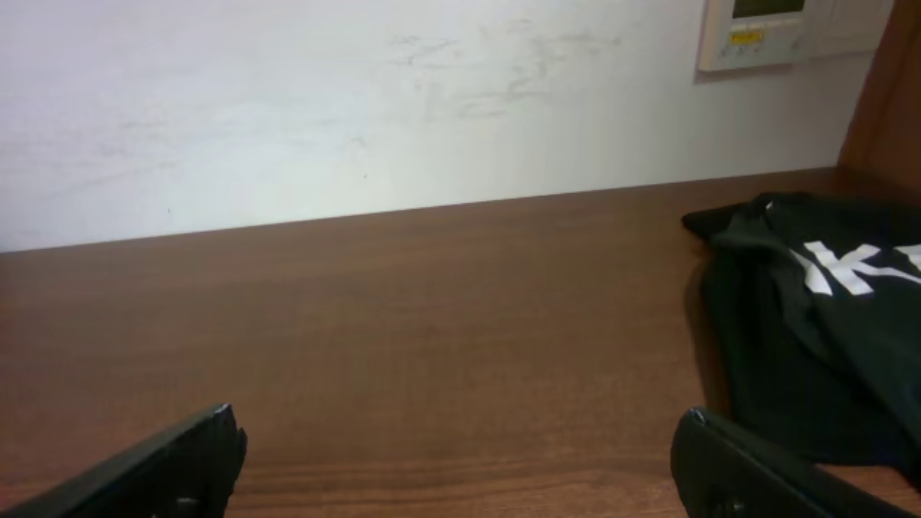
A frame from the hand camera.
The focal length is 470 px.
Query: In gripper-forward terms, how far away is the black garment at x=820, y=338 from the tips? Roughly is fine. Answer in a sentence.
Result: Along the tool axis, the black garment at x=820, y=338 sits beyond the tool tip by 0.20 m.
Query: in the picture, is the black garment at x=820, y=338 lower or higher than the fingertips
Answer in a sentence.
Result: The black garment at x=820, y=338 is higher in the picture.
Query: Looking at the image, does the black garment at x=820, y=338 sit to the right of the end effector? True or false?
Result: True
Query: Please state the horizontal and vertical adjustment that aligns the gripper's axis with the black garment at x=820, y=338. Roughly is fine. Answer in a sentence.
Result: The alignment correction needed for the black garment at x=820, y=338 in gripper coordinates is 0.26 m to the right and 0.12 m down.
